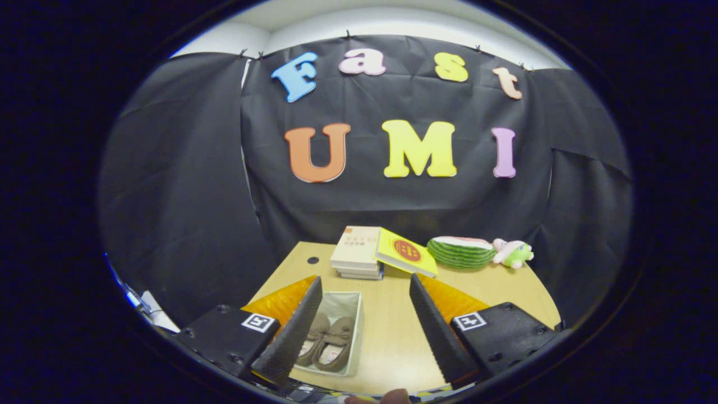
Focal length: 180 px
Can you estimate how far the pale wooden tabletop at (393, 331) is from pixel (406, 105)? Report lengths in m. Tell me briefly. approx 0.993 meters
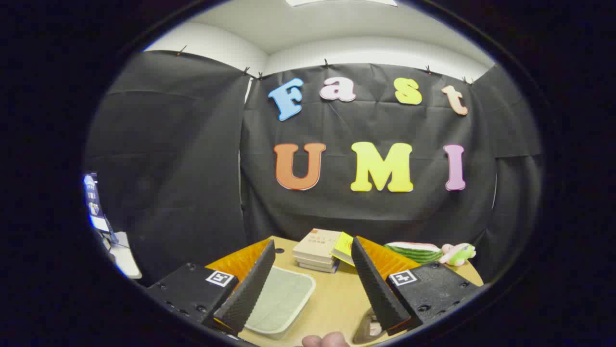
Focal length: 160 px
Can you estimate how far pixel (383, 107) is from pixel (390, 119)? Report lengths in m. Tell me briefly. approx 0.094 meters
